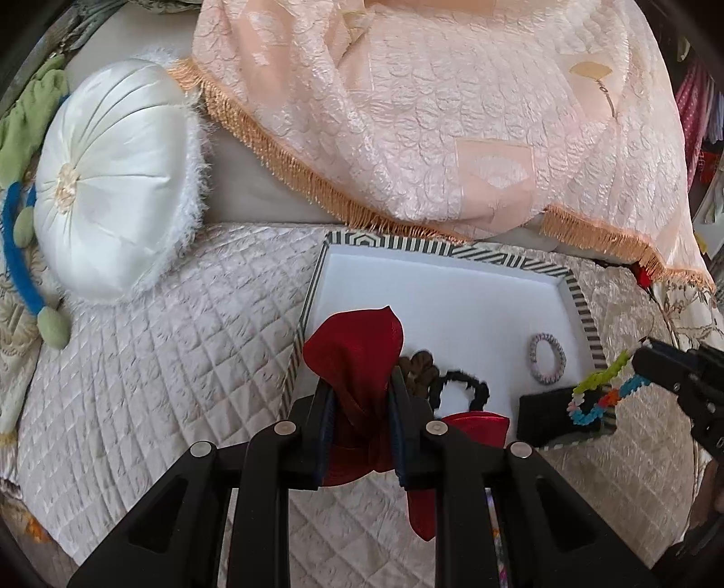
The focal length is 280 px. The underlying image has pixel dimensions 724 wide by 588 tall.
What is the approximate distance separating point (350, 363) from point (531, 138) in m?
0.339

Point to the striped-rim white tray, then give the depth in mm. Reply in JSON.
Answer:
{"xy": [451, 253], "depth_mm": 316}

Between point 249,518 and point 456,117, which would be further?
point 456,117

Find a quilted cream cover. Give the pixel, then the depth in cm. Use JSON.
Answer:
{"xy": [159, 362], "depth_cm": 24.5}

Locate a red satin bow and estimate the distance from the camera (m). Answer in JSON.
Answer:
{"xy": [356, 343], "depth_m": 0.108}

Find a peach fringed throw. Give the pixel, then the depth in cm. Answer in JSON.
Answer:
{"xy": [451, 112], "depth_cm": 26.1}

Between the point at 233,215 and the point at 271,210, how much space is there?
7.3 cm

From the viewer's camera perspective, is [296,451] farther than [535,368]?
No

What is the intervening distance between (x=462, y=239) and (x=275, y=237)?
26.9 cm

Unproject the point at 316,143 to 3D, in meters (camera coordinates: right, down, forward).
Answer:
(-0.053, -0.186, 0.283)

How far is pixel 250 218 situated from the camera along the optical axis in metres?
0.419

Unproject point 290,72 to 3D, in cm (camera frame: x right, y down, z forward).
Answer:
(-7.7, -24.8, 21.4)

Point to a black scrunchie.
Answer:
(461, 390)

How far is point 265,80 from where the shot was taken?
0.230 m

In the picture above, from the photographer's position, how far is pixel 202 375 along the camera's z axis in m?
0.243

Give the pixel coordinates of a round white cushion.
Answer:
(114, 181)

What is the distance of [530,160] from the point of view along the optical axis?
25.9 cm

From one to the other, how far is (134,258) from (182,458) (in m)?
0.310

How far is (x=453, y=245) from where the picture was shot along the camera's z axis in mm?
308

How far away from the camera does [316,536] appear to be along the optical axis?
0.161m

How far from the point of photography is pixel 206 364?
25.1 cm

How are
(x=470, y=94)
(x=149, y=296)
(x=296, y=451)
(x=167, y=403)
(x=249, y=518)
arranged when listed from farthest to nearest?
(x=149, y=296) > (x=470, y=94) > (x=167, y=403) > (x=296, y=451) > (x=249, y=518)

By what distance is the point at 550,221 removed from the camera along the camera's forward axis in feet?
1.051
